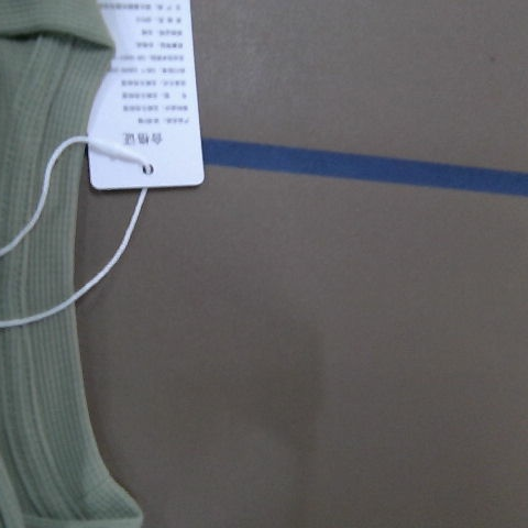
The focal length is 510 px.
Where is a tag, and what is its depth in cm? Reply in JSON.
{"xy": [145, 107], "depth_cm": 18.2}
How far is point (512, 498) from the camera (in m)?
0.208
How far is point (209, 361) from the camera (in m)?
0.184
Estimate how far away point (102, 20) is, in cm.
17.4
